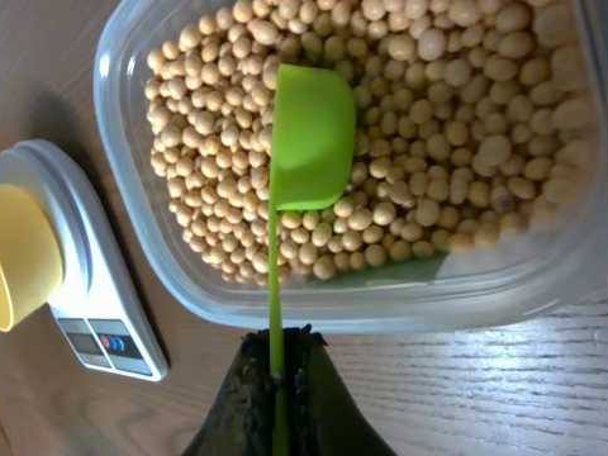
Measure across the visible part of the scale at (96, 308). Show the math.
Real span ≈ 21.6 cm
Edges: (23, 142), (130, 376)
Span in the image = sqrt((130 - 23)^2 + (376 - 142)^2) = 257 px
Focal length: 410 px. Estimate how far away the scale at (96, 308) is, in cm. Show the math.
Distance from the camera = focal length * real span / span in the image = 410 * 21.6 / 257 = 34.5 cm
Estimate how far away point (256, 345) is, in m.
0.083
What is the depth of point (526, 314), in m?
0.088
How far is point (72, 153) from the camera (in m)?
0.335
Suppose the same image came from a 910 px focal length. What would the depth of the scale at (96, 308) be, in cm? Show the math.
Distance from the camera = focal length * real span / span in the image = 910 * 21.6 / 257 = 76.5 cm
